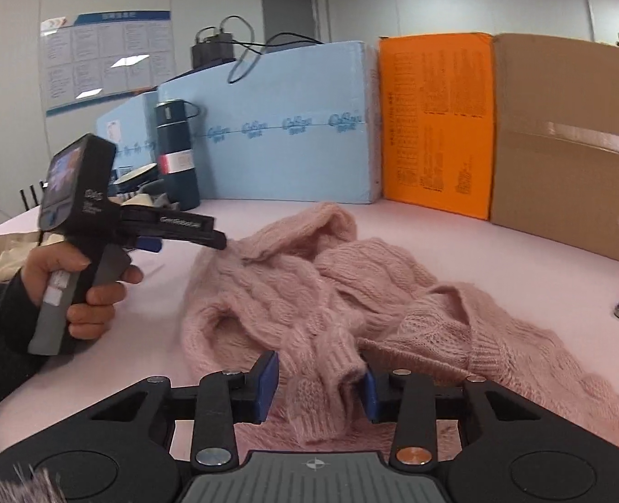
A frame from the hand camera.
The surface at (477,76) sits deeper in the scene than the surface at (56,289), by 172 millimeters.
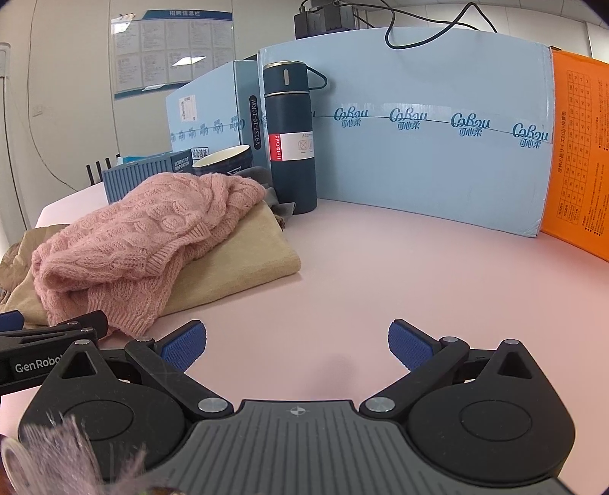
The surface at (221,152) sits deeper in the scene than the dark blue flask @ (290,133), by 158 millimeters.
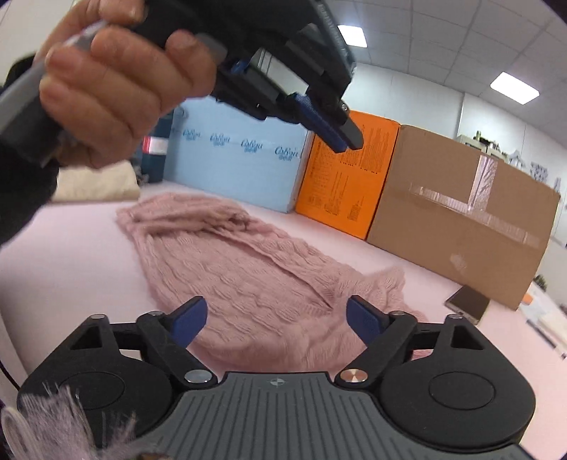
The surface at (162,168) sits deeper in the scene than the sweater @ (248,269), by 329 millimeters.
